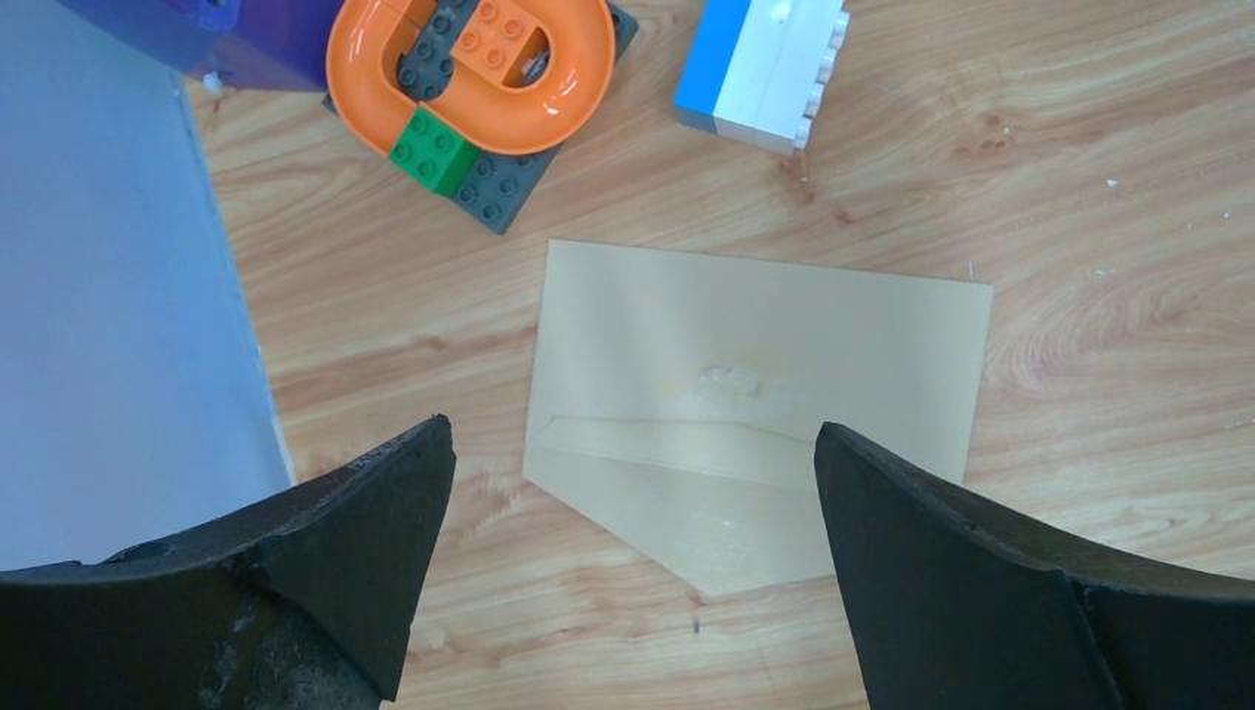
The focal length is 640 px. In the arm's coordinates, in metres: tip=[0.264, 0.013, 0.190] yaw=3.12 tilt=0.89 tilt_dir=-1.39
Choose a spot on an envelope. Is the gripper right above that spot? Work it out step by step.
Envelope: at (708, 354)
Going straight down, the gripper lands at: (715, 387)
Gap right in the picture ≈ -0.004 m
Gap up in the picture ≈ 0.016 m
Picture right, in the arm's axes = (cos(yaw), sin(yaw)) = (cos(3.12), sin(3.12)) = (-1.000, 0.022)
Picture up, in the arm's axes = (-sin(yaw), cos(yaw)) = (-0.022, -1.000)
Move = gap right * picture right + gap up * picture up = -0.004 * (-1.000, 0.022) + 0.016 * (-0.022, -1.000) = (0.004, -0.016) m
Target = tip + move = (0.264, 0.013) + (0.004, -0.016) = (0.268, -0.003) m
Length of the move = sqrt(0.004^2 + (-0.016)^2) = 0.016 m
Lined up (within 0.02 m)? 0.016 < 0.02, so yes
